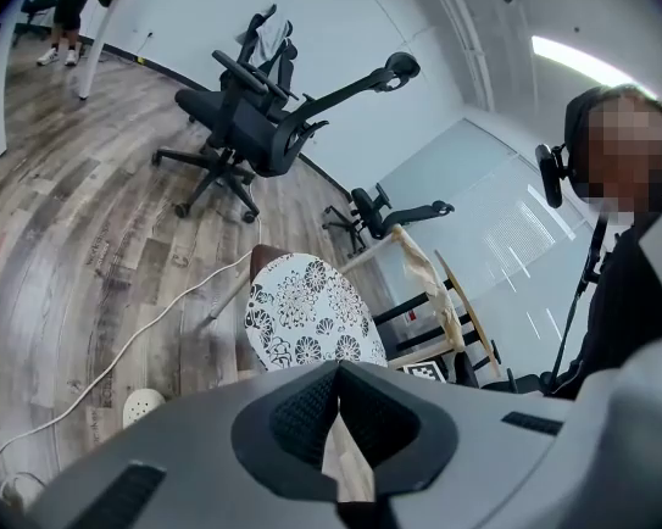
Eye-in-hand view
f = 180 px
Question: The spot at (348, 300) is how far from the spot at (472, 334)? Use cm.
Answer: 96.4 cm

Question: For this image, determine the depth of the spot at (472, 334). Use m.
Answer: 0.919 m

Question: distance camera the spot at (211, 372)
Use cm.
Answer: 52.2 cm

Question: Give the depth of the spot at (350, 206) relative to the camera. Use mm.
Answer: 3045 mm

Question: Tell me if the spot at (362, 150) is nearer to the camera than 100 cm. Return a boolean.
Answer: false

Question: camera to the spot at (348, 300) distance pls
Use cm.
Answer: 53.6 cm

